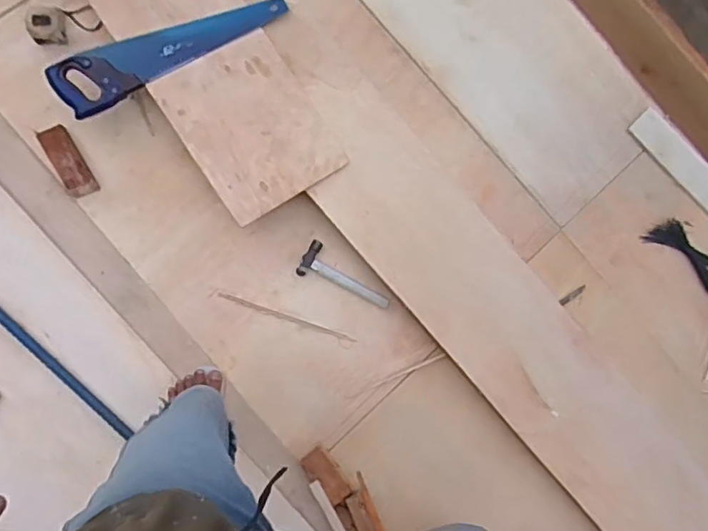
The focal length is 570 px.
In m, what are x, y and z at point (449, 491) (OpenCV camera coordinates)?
(0.234, 0.550, 1.374)

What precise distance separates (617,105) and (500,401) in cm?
86.0

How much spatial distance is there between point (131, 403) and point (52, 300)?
0.289 metres

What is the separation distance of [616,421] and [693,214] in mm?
604

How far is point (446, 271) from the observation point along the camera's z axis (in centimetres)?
130.5

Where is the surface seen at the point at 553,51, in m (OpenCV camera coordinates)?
(0.549, -0.591, 1.539)

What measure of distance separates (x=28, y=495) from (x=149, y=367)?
13.09 inches

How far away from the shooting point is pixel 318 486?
1.285 metres

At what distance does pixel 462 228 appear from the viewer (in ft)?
4.180

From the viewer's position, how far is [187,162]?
135.9 cm

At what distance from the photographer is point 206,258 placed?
52.71 inches

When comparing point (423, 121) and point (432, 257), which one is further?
point (423, 121)

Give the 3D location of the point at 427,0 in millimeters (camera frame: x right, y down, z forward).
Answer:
(209, -750, 1599)

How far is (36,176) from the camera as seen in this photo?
1.307 metres

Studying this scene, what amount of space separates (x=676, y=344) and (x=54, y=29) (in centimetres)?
174.6

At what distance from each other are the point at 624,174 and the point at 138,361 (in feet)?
4.228

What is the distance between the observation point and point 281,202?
1.286m

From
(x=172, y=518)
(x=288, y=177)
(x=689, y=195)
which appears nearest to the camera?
(x=172, y=518)

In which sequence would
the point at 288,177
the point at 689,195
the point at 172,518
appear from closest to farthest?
the point at 172,518 → the point at 288,177 → the point at 689,195

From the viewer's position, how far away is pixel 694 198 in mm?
1487

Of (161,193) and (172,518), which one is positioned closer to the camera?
(172,518)

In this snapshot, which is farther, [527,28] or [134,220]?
[527,28]

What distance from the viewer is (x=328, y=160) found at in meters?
1.307
